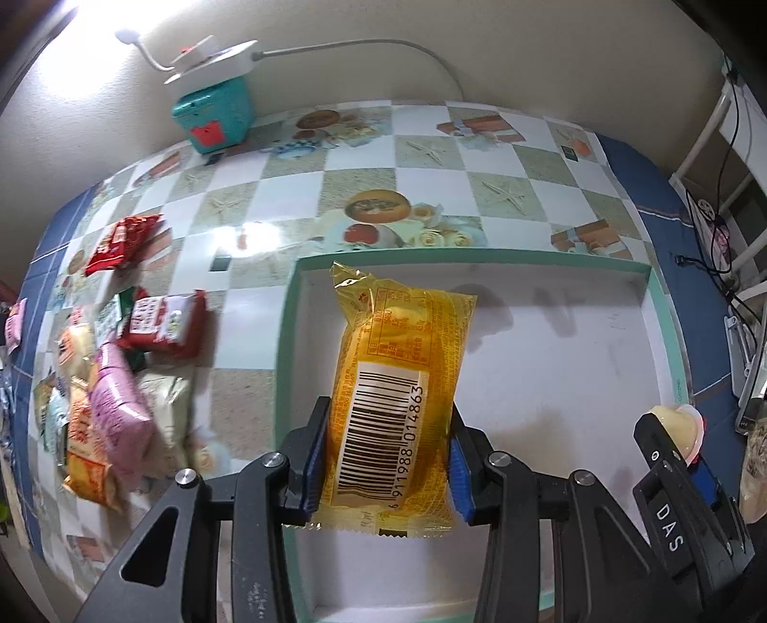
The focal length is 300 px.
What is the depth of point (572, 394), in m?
0.165
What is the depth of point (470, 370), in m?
0.174
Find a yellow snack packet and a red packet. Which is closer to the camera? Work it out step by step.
Yellow snack packet: at (403, 342), depth ≈ 9.5 cm
Red packet: at (137, 234), depth ≈ 21.1 cm
Compare the depths: 9.5 < 21.1
Closer: yellow snack packet
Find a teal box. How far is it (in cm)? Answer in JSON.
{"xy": [216, 115], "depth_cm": 22.3}
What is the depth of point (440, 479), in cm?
8.9
